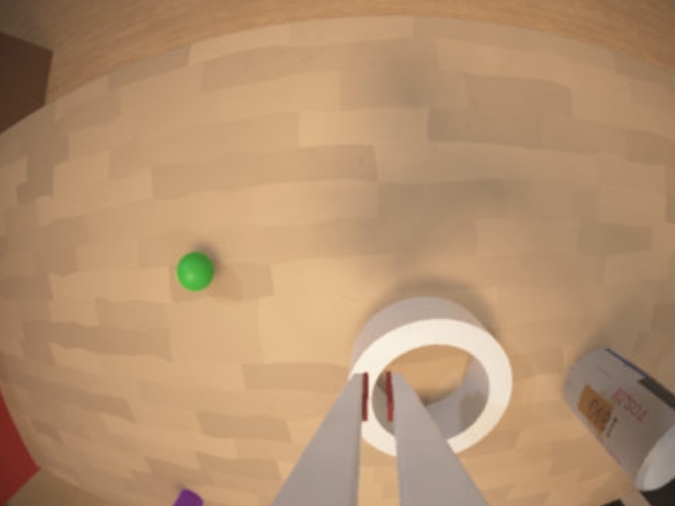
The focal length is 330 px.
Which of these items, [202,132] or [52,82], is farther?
[52,82]

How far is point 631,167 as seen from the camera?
191 millimetres

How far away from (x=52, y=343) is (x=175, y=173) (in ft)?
0.864

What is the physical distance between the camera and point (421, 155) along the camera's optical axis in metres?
0.212

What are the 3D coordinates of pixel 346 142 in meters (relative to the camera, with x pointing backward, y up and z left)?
(-0.217, 0.075, -0.005)

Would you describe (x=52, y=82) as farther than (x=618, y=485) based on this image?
Yes

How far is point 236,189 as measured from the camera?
0.229m

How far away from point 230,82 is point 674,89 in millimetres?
397

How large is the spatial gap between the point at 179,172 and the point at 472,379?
0.881 ft

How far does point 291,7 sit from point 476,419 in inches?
42.35

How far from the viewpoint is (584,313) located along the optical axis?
213 millimetres

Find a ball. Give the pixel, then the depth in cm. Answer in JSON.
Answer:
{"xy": [195, 270], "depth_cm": 21.3}

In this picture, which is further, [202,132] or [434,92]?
[202,132]

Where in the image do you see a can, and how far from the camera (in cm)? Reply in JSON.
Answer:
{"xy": [634, 416], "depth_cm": 13.2}

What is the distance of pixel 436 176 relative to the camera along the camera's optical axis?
0.213m

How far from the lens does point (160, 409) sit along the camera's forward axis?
267mm

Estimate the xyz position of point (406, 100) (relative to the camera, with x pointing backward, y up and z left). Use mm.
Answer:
(-208, 104, -45)

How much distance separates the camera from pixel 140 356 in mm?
260

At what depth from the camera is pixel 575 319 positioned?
215 millimetres
